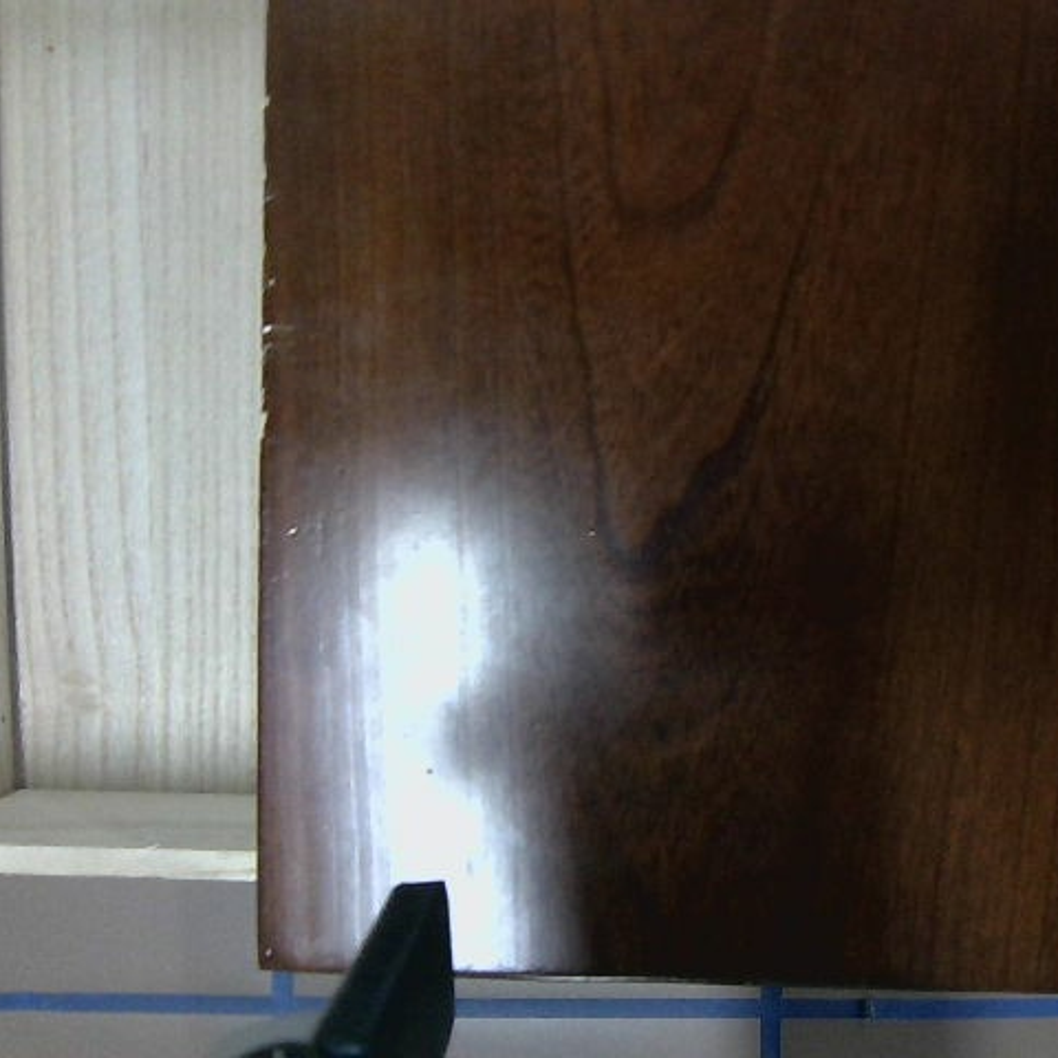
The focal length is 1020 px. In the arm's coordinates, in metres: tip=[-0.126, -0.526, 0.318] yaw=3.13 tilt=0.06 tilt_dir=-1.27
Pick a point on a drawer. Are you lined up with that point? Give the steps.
Drawer: pixel (128, 441)
Going straight down, the gripper lands at: (731, 748)
Offset right in the image ≈ -0.263 m
Offset up in the image ≈ 0.086 m
Image right, in the arm's axes = (cos(yaw), sin(yaw)) = (cos(3.13), sin(3.13)) = (-1.000, 0.012)
Image up, in the arm's axes = (-sin(yaw), cos(yaw)) = (-0.012, -1.000)
Move = offset right × image right + offset up × image up = -0.263 × (-1.000, 0.012) + 0.086 × (-0.012, -1.000) = (0.262, -0.089) m
New position = tip + move = (-0.126, -0.526) + (0.262, -0.089) = (0.136, -0.615) m
Distance to move = √(0.262² + (-0.089)²) = 0.277 m
Lined up (within 0.02 m)? 0.277 ≥ 0.02, so no
